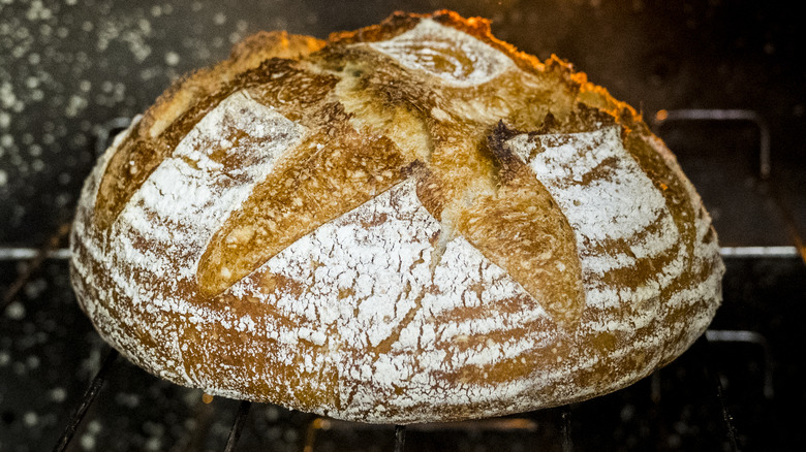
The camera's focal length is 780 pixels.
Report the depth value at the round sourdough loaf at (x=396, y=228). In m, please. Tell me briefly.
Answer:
0.276 m.
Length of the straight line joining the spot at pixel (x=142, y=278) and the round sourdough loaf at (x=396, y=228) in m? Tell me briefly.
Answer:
Roughly 0.097 m.
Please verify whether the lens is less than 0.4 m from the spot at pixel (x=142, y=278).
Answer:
Yes.
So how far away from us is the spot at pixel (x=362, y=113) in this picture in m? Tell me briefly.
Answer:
Depth: 0.299 m.
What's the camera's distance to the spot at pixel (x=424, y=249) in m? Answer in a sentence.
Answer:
It's about 0.274 m away.
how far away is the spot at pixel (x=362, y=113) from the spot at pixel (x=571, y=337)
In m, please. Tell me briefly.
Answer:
Best guess: 0.114 m.
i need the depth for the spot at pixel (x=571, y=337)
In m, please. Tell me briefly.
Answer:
Looks like 0.277 m.
